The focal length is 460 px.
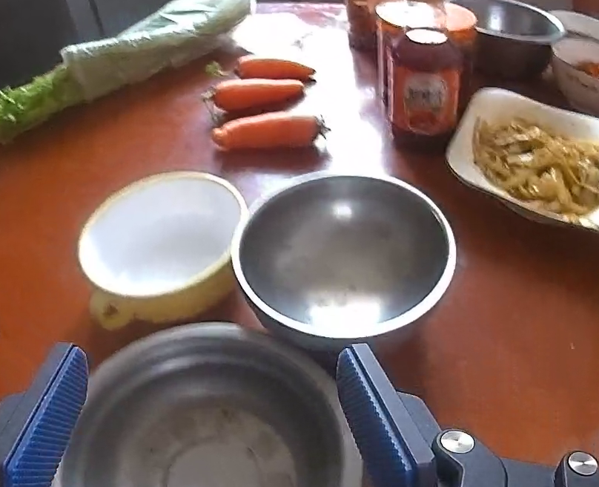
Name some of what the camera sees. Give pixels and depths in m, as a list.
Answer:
- shallow steel bowl [203,450]: 0.224 m
- deep steel bowl [344,257]: 0.273 m
- yellow bowl [162,243]: 0.326 m

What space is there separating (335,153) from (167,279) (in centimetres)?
18.8

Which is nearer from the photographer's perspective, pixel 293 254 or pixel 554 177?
pixel 293 254

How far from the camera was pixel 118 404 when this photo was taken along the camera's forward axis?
216 mm

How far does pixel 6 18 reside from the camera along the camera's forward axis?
0.94 meters

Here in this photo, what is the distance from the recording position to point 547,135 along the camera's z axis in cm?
36.4

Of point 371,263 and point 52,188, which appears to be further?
point 52,188

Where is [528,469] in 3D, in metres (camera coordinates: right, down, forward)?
(0.050, 0.046, 0.079)

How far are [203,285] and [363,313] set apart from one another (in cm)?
9.1

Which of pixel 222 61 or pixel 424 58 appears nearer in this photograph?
pixel 424 58

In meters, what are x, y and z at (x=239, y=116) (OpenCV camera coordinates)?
(-0.061, -0.134, 0.466)

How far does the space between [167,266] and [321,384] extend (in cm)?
16.3

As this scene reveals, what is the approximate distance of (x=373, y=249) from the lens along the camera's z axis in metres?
0.27

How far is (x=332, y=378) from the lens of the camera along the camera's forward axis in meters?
0.23

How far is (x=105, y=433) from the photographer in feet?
0.69

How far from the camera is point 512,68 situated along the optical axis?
46.1cm

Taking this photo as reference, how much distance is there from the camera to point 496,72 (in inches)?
18.72

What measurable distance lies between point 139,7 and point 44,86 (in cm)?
78.4
